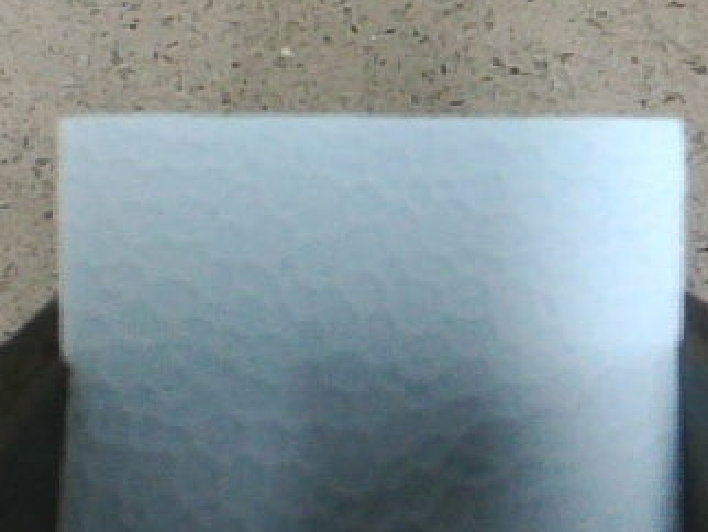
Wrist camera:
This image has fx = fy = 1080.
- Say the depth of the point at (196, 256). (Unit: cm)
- 10.0 cm
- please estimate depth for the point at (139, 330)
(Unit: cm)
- 10.0 cm
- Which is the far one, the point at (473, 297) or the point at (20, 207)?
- the point at (20, 207)
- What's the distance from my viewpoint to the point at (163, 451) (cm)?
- 10.0 cm
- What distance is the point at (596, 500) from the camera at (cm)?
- 10.0 cm
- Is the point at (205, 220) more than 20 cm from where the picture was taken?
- no
